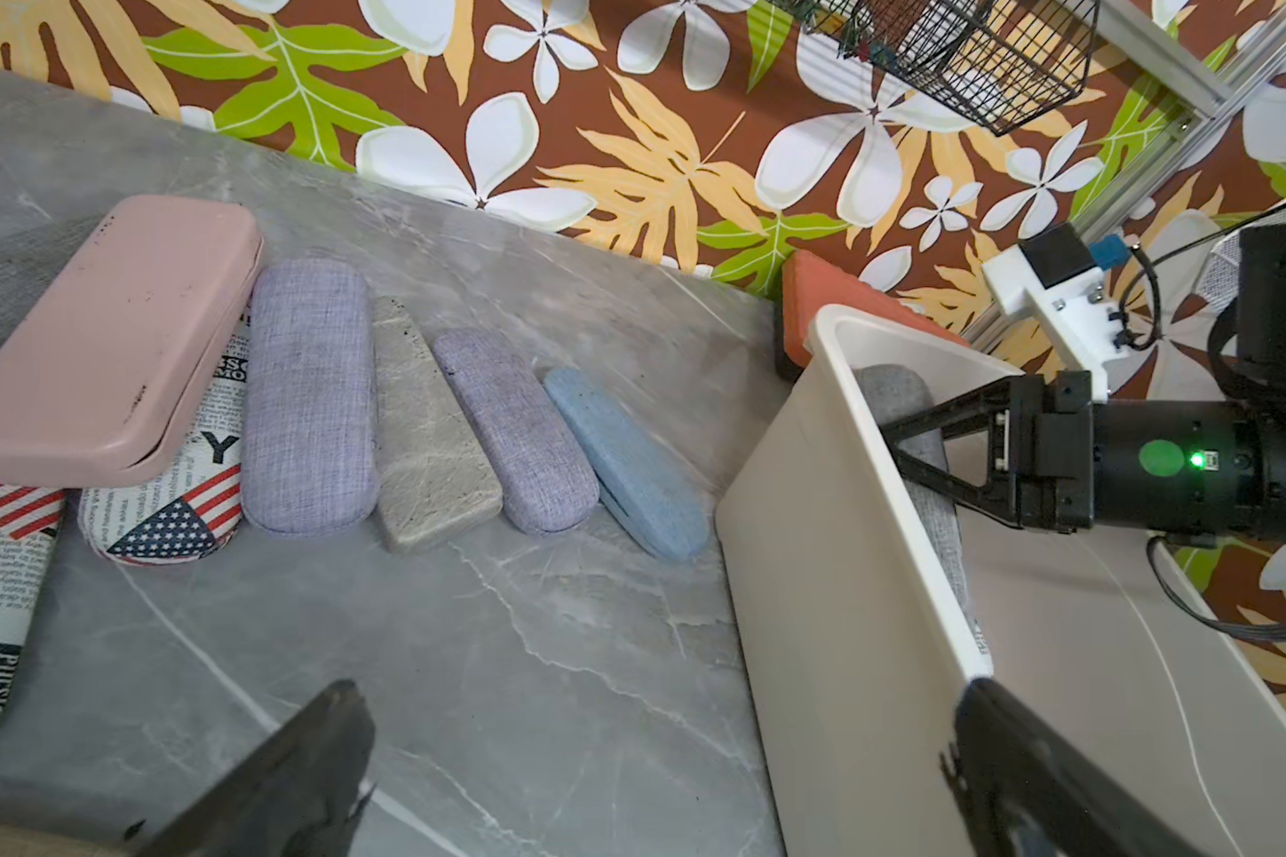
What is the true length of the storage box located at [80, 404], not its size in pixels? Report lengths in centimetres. 15.8 cm.
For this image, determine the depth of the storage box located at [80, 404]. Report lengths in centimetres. Looks like 24.7 cm.
